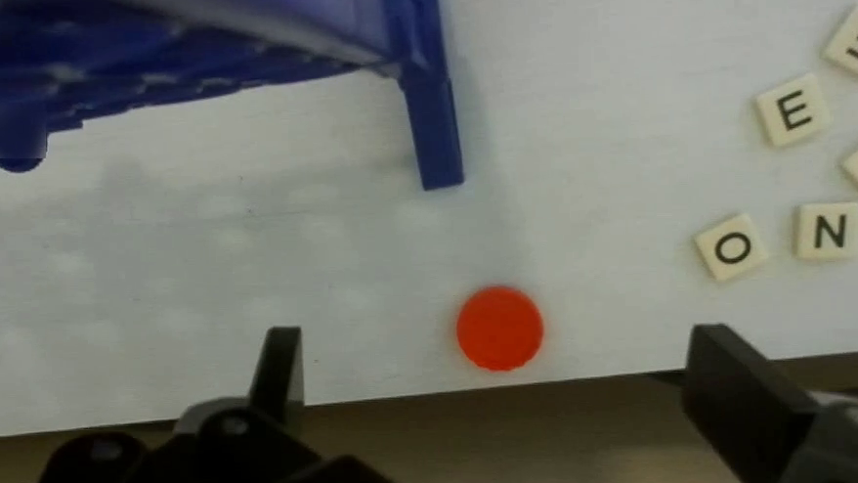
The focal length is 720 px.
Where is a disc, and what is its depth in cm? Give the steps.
Position in the image: (501, 329)
Edges: (454, 331), (542, 325)
Size in pixels = sqrt((542 - 454)^2 + (331 - 325)^2) = 88 px
Real size ≈ 3.2 cm
Distance = focal length * real size / size in pixels = 720 * 3.2 / 88 = 26.2 cm
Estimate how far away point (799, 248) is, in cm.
24.8
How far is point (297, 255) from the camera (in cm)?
27.8
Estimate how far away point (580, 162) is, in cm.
25.4
